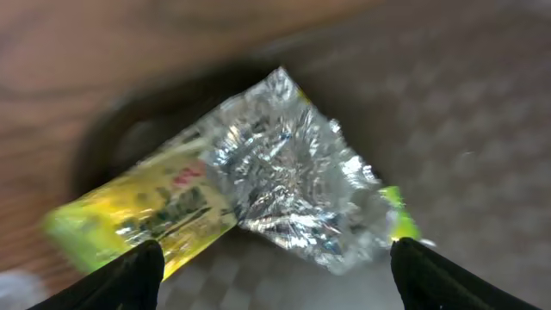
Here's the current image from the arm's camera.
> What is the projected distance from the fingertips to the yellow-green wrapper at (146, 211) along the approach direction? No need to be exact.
3 cm.
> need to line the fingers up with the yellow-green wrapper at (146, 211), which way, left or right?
Left.
